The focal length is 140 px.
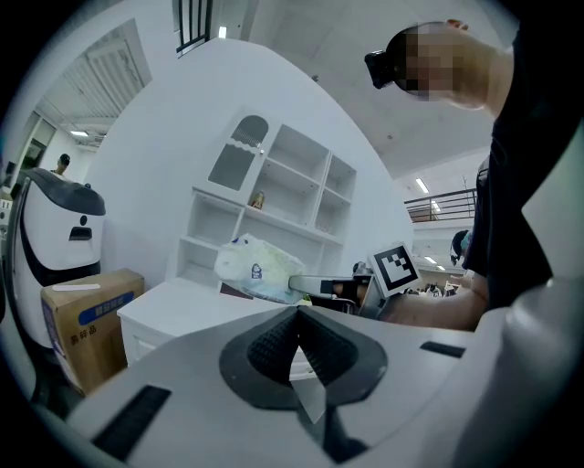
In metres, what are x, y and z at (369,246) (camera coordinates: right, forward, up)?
(0.790, 1.336, -0.110)

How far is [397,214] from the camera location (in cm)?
157.9

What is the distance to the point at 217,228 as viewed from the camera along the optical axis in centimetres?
83.9

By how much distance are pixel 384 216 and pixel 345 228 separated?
903mm

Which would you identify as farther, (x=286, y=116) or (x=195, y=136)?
(x=286, y=116)

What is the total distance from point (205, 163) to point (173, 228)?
487mm

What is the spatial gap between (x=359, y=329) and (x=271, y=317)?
2.25 inches

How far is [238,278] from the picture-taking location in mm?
178

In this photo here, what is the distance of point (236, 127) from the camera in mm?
658

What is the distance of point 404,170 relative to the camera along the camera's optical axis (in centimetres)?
399.9

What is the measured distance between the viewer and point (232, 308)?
0.600 m

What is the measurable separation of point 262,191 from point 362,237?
104.2cm

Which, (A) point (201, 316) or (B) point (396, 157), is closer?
(A) point (201, 316)

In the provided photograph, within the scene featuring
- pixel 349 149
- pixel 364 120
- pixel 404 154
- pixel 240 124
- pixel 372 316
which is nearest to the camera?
pixel 372 316

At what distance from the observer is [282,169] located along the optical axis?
2.635 ft

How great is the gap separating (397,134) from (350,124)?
366.2cm

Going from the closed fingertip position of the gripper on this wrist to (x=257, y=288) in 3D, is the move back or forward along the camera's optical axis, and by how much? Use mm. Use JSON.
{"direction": "forward", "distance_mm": 74}

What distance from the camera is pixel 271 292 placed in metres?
0.199

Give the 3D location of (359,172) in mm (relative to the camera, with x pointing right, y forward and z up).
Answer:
(532, 1003, 517)

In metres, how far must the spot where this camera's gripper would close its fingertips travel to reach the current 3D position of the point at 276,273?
0.108

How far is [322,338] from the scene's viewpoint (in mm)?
76

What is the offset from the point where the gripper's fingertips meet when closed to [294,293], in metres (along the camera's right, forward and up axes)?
(-0.007, 0.120, -0.048)

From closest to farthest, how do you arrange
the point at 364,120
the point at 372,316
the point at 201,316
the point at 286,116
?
1. the point at 372,316
2. the point at 201,316
3. the point at 286,116
4. the point at 364,120

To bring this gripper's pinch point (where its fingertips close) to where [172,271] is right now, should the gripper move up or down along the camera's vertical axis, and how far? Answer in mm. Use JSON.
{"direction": "down", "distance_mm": 128}

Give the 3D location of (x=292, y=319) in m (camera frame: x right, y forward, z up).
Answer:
(-0.001, 0.095, -0.063)

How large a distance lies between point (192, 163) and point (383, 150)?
558.4cm
